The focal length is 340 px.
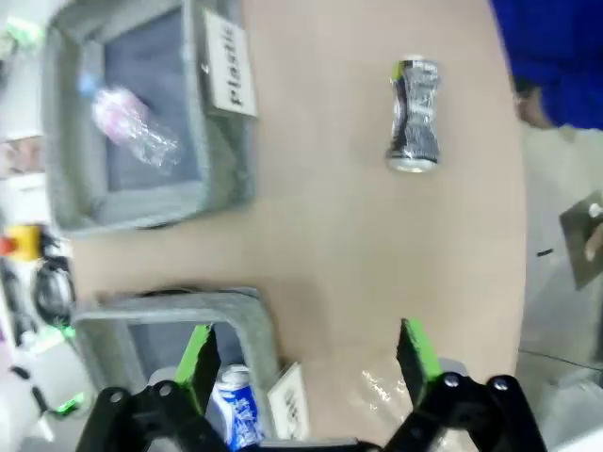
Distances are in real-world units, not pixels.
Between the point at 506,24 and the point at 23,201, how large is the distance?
92.9 centimetres

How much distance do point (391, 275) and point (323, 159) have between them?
0.478 feet

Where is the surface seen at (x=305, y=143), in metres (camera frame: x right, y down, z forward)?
(0.004, -0.095, 0.354)

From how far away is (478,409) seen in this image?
0.083 meters

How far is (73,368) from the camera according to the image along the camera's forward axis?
0.533 metres

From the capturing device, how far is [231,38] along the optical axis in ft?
1.028

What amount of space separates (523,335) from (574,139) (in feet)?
2.882

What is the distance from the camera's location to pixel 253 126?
356 mm

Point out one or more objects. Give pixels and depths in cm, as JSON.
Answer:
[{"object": "black can", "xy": [414, 127], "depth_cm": 29.9}]

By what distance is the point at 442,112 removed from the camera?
1.096ft

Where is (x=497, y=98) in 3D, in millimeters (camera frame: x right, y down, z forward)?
(224, -155, 324)

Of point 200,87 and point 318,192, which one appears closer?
point 200,87

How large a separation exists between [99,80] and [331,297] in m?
0.395

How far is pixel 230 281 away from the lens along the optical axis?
1.251 feet

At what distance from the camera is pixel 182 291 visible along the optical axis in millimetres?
372

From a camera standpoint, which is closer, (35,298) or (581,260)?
(35,298)

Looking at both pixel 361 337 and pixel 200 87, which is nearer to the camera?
pixel 200 87

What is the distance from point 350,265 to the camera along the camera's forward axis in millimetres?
366
